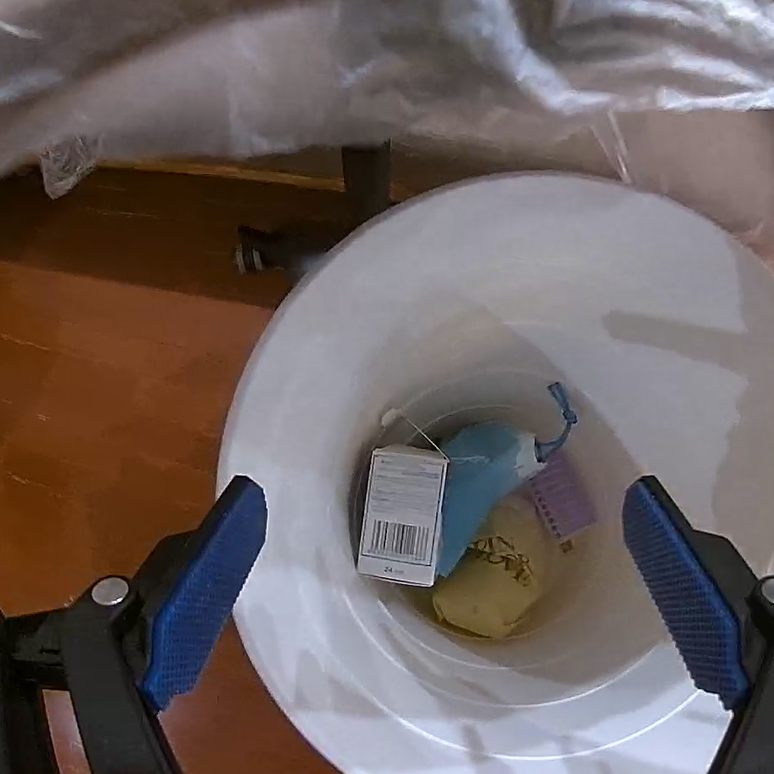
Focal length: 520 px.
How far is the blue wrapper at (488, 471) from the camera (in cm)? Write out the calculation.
Real span ≈ 6.0 cm
Endpoints: (448, 437), (511, 491)
Span in the image = √((511 - 448)² + (491 - 437)²) = 83 px
Depth = focal length · real span / span in the image = 520 · 6.0 / 83 = 37.6 cm
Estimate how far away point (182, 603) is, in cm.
7.2
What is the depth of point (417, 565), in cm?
31.6
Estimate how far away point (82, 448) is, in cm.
79.0
